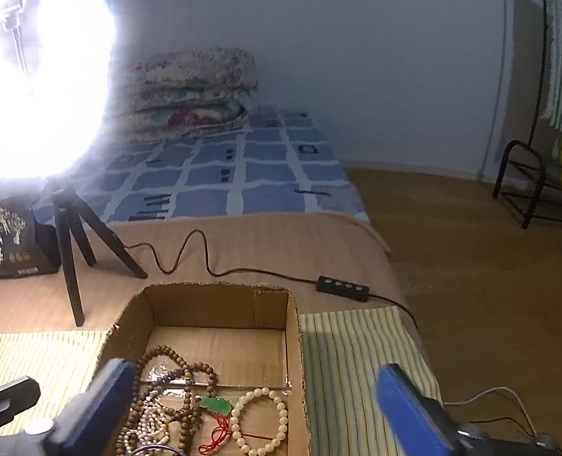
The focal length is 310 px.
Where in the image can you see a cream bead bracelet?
[258,423]

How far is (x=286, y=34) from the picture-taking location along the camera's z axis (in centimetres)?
129.9

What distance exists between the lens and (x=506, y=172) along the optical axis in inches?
64.41

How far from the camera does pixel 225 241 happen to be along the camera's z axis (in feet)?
1.607

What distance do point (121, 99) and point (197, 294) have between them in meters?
0.950

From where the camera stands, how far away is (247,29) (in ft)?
4.163

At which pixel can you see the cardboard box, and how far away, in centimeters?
(295, 327), 27.3 centimeters

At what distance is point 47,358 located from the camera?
27.9cm

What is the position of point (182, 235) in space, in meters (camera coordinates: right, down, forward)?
(-0.164, 0.011, 0.504)

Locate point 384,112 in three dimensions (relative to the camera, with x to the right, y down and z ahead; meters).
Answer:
(0.558, -0.631, 1.530)

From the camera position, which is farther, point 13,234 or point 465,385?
point 465,385

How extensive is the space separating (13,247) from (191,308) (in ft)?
1.164

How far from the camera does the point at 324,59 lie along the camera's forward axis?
1.378m

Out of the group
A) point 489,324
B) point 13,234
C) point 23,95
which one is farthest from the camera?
point 489,324

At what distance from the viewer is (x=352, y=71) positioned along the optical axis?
141.0cm

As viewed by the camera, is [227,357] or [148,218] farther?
[148,218]

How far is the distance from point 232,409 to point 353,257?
0.293m

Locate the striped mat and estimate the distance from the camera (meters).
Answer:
[356,378], 0.283 meters

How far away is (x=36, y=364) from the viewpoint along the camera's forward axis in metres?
0.268

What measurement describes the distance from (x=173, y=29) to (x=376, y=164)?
1282mm
